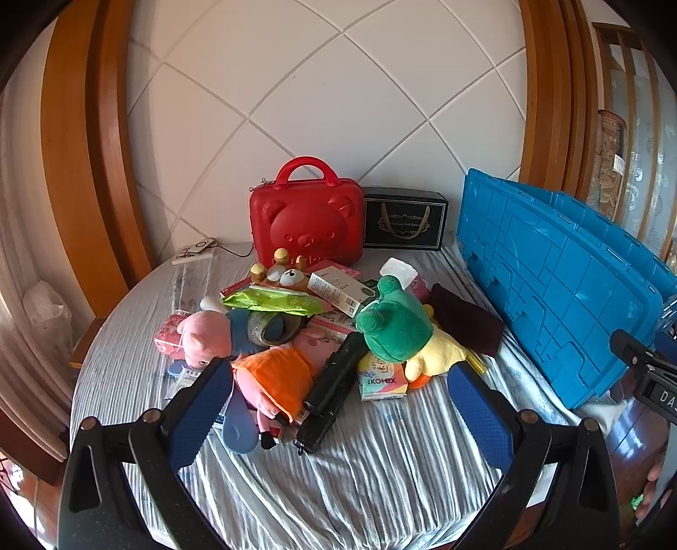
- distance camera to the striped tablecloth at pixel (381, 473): 29 cm.
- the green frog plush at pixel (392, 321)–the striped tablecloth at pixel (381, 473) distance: 23 cm.
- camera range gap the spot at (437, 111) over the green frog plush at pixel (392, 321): 31 cm.
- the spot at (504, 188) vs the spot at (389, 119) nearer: The spot at (504, 188).
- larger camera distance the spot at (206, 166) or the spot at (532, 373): The spot at (206, 166).
